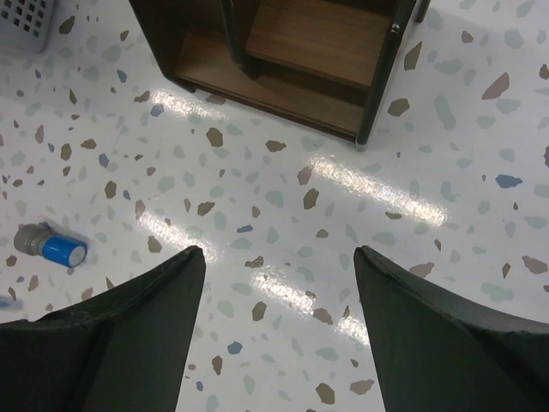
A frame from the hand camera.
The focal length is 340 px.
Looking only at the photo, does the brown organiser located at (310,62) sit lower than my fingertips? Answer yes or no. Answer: No
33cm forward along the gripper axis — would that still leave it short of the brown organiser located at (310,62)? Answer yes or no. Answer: No
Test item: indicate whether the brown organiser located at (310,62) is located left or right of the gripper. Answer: Right
